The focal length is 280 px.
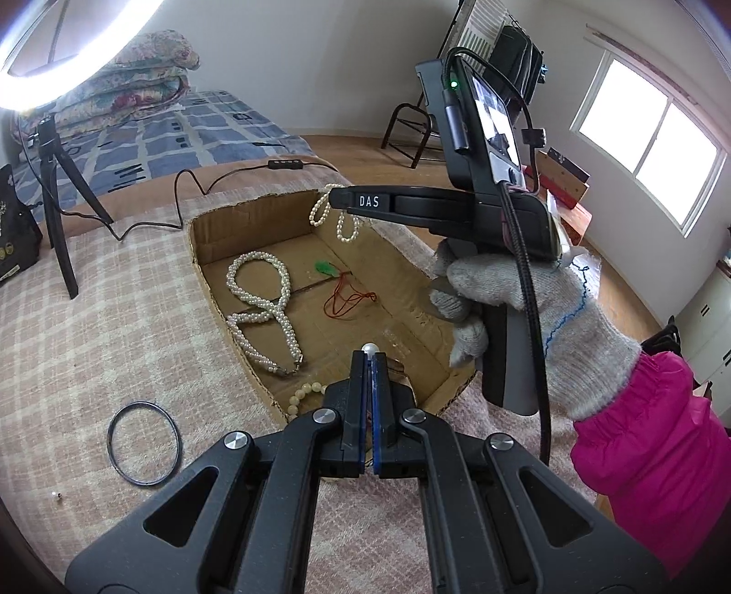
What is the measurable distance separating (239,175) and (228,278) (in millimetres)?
260

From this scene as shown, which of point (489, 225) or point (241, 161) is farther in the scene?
point (241, 161)

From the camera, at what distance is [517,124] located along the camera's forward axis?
87.14 inches

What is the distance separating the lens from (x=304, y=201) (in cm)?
31.5

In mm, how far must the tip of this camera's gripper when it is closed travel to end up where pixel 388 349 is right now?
134

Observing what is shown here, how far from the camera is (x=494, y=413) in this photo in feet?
0.82

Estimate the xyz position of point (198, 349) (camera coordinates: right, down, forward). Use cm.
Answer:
(-14.5, 5.2, 20.9)

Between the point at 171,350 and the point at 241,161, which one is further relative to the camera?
the point at 241,161

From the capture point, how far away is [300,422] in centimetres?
7.4

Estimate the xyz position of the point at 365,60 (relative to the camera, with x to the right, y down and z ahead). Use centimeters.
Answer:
(-0.8, -145.7, 136.1)

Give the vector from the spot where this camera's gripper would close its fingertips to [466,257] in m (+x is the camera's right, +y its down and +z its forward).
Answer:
(0.054, -0.052, 0.015)

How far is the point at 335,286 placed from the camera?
302 mm

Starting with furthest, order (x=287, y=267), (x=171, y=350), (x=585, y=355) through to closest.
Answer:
(x=287, y=267)
(x=171, y=350)
(x=585, y=355)

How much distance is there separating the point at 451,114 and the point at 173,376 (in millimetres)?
260

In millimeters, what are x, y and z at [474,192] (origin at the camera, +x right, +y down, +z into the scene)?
(51, -45, 121)

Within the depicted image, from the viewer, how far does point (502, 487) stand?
0.157 ft

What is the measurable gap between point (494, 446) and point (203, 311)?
258 millimetres

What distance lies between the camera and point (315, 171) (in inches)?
19.61

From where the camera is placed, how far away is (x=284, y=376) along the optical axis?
0.22 metres

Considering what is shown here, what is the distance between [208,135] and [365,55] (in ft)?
4.54

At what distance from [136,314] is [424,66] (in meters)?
0.30

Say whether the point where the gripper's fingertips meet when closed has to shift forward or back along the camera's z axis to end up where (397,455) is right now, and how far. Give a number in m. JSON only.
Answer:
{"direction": "back", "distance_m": 0.064}

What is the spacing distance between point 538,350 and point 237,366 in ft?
0.71

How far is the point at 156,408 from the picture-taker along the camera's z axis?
0.526 feet

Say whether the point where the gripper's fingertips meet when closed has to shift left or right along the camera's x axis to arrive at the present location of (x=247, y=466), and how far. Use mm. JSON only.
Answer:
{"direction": "left", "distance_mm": 30}

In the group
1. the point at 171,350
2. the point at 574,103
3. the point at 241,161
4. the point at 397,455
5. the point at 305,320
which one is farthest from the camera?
the point at 574,103

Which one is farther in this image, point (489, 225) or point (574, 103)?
point (574, 103)
